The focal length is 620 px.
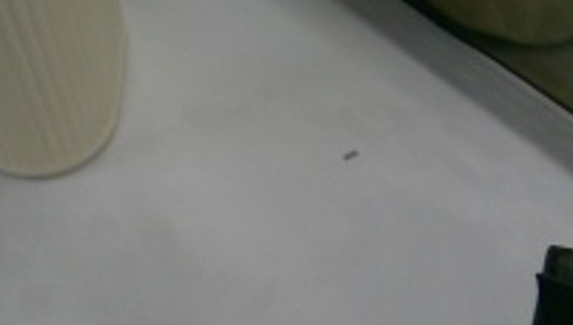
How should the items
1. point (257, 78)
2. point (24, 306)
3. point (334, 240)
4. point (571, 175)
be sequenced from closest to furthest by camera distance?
point (24, 306) → point (334, 240) → point (571, 175) → point (257, 78)

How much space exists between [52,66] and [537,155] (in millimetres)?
168

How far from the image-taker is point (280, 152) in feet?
0.754

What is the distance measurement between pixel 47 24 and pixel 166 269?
84mm

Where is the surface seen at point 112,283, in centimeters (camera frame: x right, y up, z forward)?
(-5.6, -3.9, 19.3)

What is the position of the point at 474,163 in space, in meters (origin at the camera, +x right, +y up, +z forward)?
(0.064, -0.001, 0.231)

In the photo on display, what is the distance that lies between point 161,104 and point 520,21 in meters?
0.132

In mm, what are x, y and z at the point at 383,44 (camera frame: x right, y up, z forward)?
(37, 47, 267)

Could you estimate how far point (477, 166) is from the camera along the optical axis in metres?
0.231

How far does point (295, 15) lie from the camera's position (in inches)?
10.87

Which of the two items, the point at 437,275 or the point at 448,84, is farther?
the point at 448,84

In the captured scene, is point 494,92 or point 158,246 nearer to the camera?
point 158,246

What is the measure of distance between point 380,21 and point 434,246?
10.8 centimetres

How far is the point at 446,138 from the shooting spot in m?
0.238

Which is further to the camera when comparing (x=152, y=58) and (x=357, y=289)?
(x=152, y=58)

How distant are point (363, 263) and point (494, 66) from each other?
0.104 meters

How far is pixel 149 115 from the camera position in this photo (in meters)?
0.238

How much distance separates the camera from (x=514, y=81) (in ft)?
0.842

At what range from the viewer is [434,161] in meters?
0.232

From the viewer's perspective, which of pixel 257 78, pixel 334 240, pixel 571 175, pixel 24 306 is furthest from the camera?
pixel 257 78

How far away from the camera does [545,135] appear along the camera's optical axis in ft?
0.792

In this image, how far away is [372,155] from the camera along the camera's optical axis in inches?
9.11

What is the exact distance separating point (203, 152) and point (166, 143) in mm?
15
